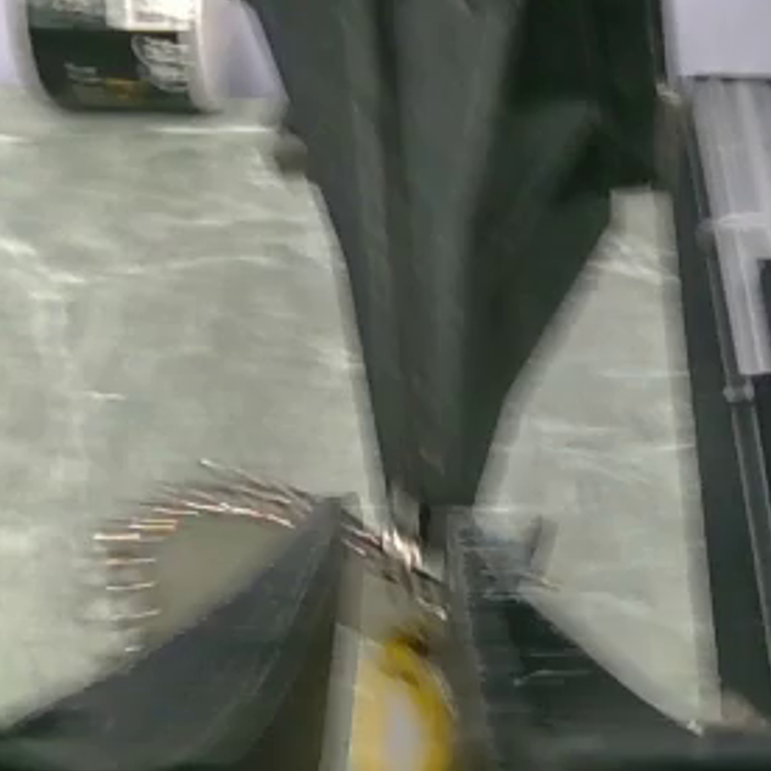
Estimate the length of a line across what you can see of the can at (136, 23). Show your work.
Actual span ≈ 12.6 cm
Edge pixels: (12, 23), (233, 23)
Span in pixels = 233 - 12 = 221 px
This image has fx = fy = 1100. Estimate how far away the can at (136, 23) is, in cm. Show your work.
Distance = focal length · actual span / span in pixels = 1100 · 12.6 / 221 = 62.7 cm
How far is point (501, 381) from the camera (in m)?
0.167
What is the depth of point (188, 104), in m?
0.665
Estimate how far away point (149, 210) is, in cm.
62.1
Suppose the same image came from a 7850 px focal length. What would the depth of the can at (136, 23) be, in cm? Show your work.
Distance = focal length · actual span / span in pixels = 7850 · 12.6 / 221 = 447.6 cm
